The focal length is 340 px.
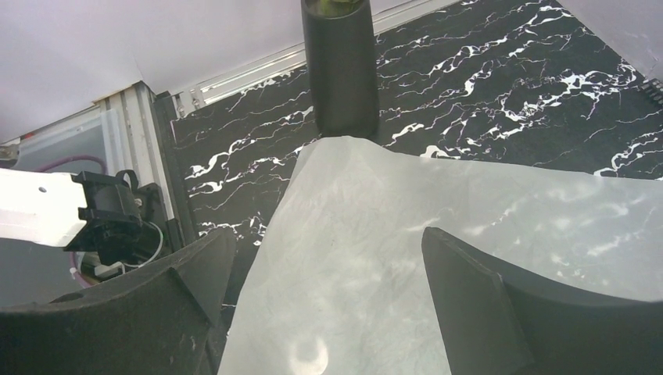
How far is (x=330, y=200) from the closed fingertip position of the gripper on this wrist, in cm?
30.5

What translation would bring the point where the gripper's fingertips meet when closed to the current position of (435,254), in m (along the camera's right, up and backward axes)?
(0.042, -0.006, 0.018)

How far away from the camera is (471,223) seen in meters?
0.45

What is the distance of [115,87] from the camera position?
61.0 cm

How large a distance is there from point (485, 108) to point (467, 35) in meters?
0.16

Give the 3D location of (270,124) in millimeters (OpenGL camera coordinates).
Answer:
(-100, 108, -554)

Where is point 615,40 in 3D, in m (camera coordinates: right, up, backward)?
(0.445, 0.237, -0.526)

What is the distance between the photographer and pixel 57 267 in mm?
493

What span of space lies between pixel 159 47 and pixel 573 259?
700 millimetres

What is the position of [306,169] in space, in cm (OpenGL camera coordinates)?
(-3.6, 3.1, -48.0)

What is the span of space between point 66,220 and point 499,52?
641 millimetres

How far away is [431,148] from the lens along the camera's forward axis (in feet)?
1.64

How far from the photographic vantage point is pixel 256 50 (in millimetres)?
658

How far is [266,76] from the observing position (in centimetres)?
60.1

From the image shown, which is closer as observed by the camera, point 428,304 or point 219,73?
point 428,304

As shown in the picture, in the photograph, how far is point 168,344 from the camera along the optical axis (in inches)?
3.53

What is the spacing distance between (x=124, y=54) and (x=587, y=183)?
2.410 feet

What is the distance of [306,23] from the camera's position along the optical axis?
0.36m

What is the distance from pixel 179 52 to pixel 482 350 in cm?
66.5

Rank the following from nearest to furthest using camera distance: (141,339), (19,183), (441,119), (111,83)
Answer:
(141,339)
(19,183)
(441,119)
(111,83)

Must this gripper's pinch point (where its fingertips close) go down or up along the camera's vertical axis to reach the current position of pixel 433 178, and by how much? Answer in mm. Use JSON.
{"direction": "up", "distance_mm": 36}

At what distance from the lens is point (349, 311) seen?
41.6cm

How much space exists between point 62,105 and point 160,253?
36.2cm

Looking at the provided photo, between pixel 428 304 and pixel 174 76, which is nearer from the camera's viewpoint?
pixel 428 304

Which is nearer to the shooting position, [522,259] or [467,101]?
[522,259]

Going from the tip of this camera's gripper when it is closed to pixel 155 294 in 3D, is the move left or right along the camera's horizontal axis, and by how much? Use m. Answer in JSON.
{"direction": "left", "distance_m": 0.042}

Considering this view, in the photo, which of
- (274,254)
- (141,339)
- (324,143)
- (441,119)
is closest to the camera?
(141,339)
